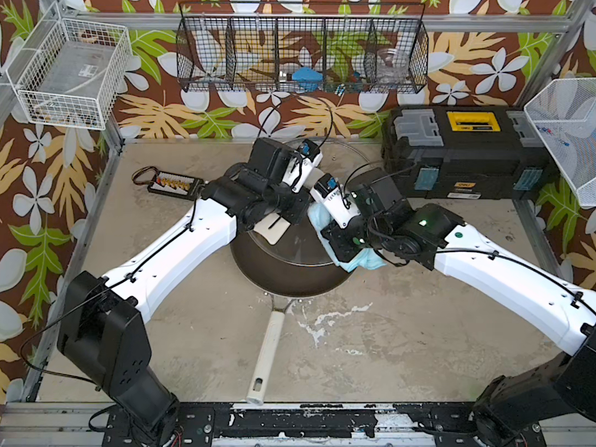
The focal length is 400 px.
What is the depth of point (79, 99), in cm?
77.3
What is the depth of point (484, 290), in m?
0.511
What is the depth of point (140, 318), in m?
0.442
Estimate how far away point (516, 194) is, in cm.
107.2
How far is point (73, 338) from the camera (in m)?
0.456
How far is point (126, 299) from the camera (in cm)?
44.5
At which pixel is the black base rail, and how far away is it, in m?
(216, 425), 0.756 m
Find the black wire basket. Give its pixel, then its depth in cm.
(279, 46), 98.8 cm
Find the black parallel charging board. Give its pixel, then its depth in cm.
(165, 183), 110.9 cm
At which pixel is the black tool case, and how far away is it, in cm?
(496, 152), 97.3 cm
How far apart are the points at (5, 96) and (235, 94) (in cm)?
55.7
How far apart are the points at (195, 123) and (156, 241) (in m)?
0.769
